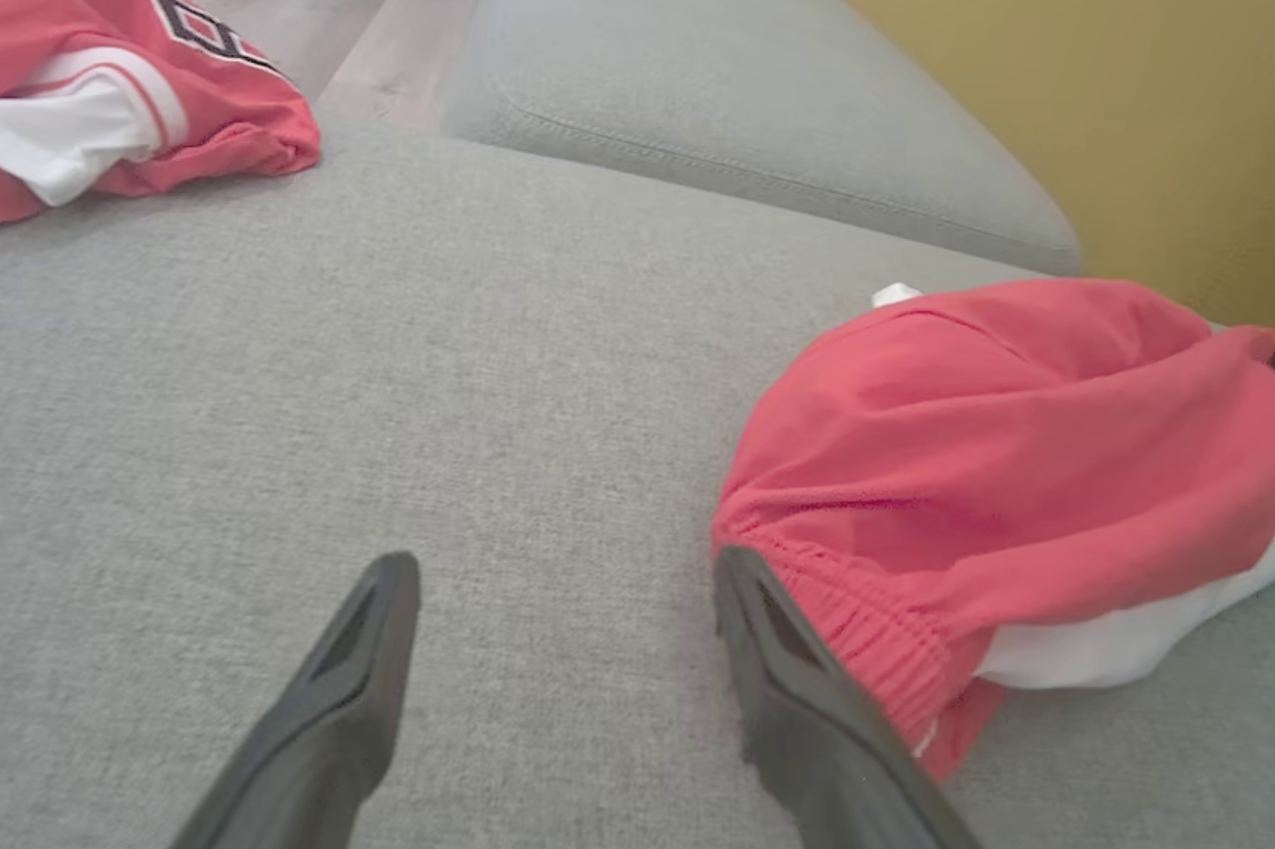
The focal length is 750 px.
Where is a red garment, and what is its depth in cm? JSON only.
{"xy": [1029, 449], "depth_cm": 16.8}
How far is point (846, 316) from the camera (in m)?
0.31
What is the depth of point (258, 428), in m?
0.20
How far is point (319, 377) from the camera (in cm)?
22.0
